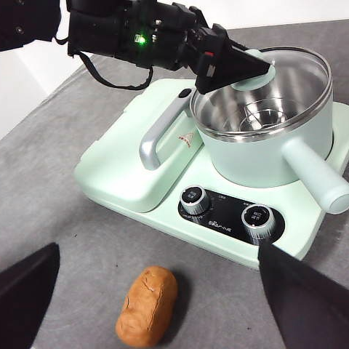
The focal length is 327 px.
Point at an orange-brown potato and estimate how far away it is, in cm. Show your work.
Position in the image: (147, 305)
Edge pixels: (125, 298), (172, 316)
Size in the image = √((172 - 125)² + (316 - 298)²) = 50 px
Actual size ≈ 5.9 cm
Distance from the camera = focal length · actual size / size in the image = 327 · 5.9 / 50 = 38.6 cm
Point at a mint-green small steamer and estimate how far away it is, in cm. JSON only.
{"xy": [262, 152], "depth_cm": 35.4}
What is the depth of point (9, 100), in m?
1.491
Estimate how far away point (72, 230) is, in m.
0.562
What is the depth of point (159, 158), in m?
0.447
